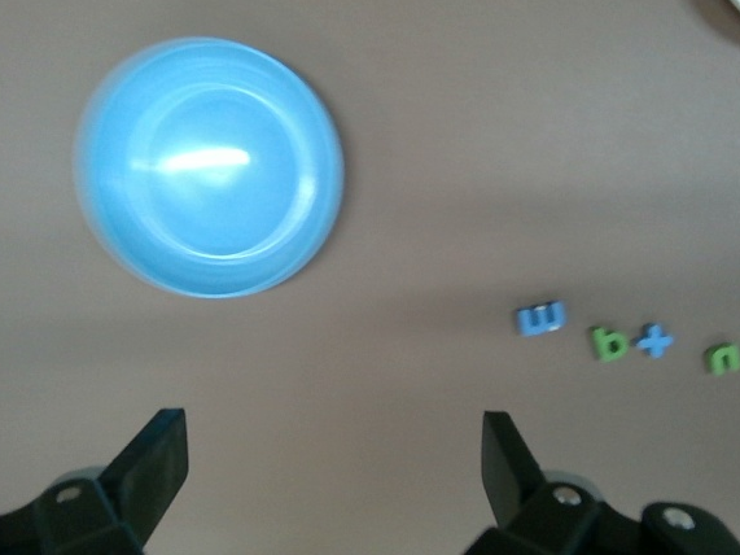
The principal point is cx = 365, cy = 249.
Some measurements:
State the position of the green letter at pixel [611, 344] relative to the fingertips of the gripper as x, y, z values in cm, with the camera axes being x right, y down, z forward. 23.1, 2.3, 28.5
